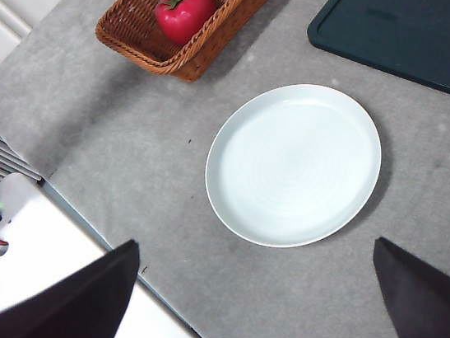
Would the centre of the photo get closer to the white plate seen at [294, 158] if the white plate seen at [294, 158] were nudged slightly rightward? No.
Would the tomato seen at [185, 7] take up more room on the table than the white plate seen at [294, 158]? No.
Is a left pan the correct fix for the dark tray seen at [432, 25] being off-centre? No.
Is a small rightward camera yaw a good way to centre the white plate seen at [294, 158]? Yes.
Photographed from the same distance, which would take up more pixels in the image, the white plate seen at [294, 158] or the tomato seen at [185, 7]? The white plate.
